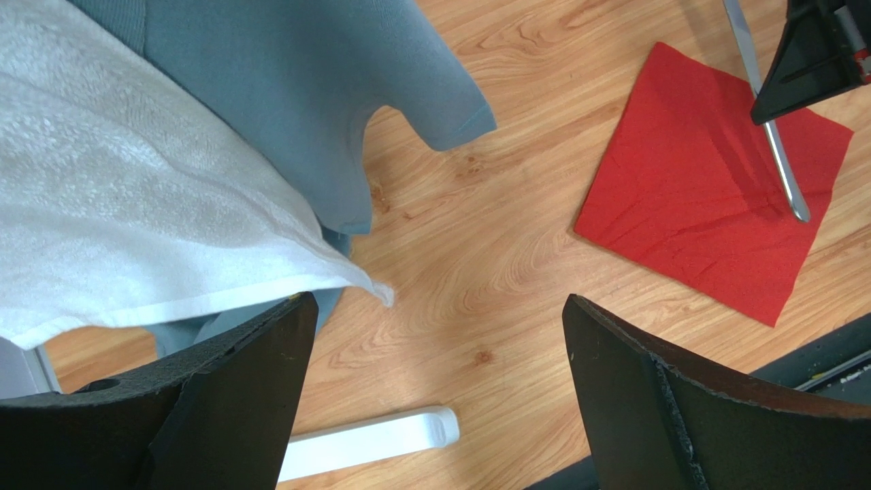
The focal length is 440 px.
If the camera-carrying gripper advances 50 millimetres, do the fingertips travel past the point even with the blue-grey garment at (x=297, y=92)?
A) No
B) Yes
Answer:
A)
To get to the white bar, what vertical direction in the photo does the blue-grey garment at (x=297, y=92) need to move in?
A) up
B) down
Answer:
B)
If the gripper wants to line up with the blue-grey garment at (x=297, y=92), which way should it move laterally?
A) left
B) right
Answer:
A)
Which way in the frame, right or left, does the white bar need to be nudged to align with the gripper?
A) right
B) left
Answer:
A)
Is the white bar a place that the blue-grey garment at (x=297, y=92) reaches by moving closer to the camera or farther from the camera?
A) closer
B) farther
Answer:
B)
